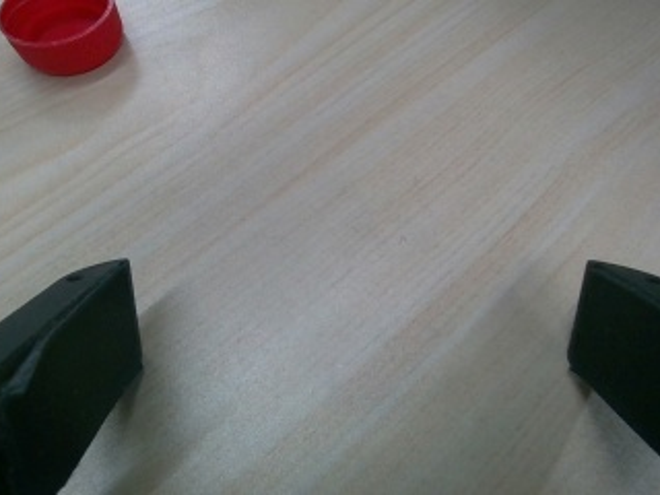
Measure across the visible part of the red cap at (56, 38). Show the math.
Actual span: about 3.2 cm
Edge pixels: (7, 38), (120, 38)
Apparent span = 120 - 7 = 113 px
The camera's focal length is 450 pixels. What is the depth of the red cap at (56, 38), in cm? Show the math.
Depth = focal length * actual span / apparent span = 450 * 3.2 / 113 = 12.7 cm
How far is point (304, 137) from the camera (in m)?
0.125
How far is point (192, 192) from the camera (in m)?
0.116
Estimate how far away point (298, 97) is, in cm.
13.1
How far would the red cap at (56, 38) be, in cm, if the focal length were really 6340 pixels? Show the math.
Depth = focal length * actual span / apparent span = 6340 * 3.2 / 113 = 179.5 cm
